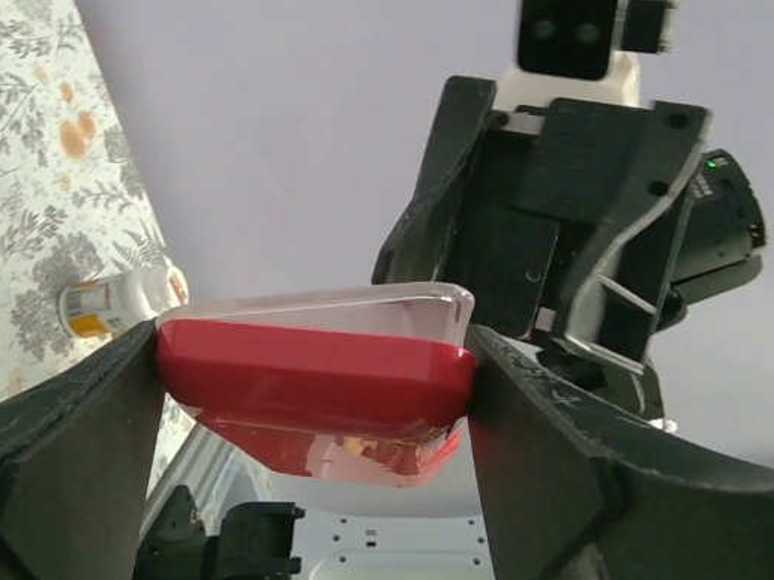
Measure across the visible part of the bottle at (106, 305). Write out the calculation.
Real size: about 11.3 cm
Edge pixels: (61, 317), (186, 285)
Size in pixels = sqrt((186 - 61)^2 + (317 - 285)^2) = 129 px
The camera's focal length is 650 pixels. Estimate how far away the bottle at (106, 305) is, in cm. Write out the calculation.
Depth = focal length * real size / size in pixels = 650 * 11.3 / 129 = 56.9 cm
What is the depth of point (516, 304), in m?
0.241
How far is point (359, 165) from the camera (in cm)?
77.4
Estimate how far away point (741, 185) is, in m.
0.299
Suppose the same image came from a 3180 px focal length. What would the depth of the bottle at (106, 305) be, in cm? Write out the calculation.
Depth = focal length * real size / size in pixels = 3180 * 11.3 / 129 = 278.6 cm
